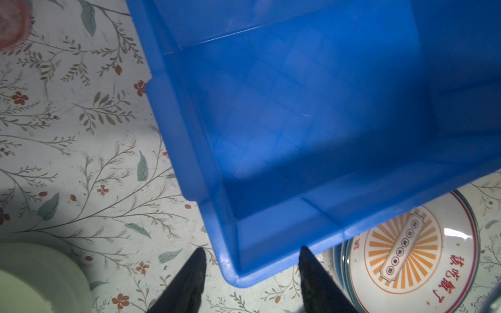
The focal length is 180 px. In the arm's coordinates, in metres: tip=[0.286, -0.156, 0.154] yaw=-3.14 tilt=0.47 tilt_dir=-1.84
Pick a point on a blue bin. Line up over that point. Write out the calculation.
Blue bin: at (326, 108)
Where the gripper would land: (234, 196)
Error right in the image ≈ 0.126 m
Error up in the image ≈ 0.111 m
Image right, in the arm's axes = (cos(yaw), sin(yaw)) = (cos(-3.14), sin(-3.14)) = (-1.000, -0.002)
Image up, in the arm's axes = (-sin(yaw), cos(yaw)) = (0.002, -1.000)
Move = error right × image right + error up × image up = 0.126 × (-1.000, -0.002) + 0.111 × (0.002, -1.000) = (-0.126, -0.111) m
New position = tip + move = (0.286, -0.156) + (-0.126, -0.111) = (0.160, -0.267) m
Length of the move = √((-0.126)² + (-0.111)²) = 0.168 m
Lined up already (within 0.02 m)? 0.168 ≥ 0.02, so no
